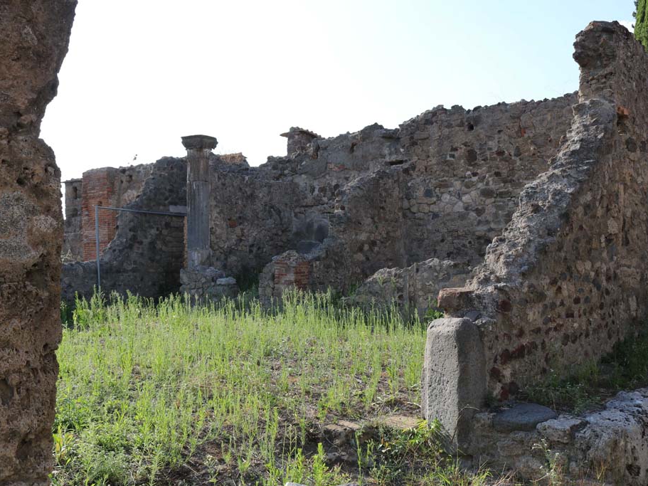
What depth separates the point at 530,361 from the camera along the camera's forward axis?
4.69 meters

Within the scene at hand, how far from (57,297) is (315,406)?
299 centimetres

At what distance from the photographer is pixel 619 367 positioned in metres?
5.30

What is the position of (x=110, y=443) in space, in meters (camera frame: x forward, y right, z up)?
(3.90, -1.22, -1.15)

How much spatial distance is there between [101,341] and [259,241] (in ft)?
19.6

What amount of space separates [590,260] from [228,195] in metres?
7.94

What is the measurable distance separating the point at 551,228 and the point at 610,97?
1.69m

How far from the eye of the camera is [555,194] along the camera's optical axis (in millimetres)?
5152

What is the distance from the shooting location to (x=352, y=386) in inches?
205

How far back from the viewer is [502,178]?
409 inches

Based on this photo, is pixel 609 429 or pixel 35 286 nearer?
pixel 35 286

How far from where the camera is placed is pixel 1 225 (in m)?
1.98

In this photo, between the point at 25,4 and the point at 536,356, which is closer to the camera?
the point at 25,4

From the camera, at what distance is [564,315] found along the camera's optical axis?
5007 millimetres

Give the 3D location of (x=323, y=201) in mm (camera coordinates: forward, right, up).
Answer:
(12832, -13, 786)

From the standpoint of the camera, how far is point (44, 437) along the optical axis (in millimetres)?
2079

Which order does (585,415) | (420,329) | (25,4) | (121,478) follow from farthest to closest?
(420,329)
(585,415)
(121,478)
(25,4)

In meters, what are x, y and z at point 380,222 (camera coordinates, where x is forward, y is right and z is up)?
(10.65, 0.89, 0.33)

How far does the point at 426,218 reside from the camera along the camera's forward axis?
36.1 feet

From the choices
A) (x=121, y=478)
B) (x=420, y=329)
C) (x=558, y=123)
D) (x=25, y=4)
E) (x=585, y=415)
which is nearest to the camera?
(x=25, y=4)

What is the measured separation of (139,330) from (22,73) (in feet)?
16.7

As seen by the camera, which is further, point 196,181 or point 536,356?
point 196,181

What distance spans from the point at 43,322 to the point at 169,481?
192cm
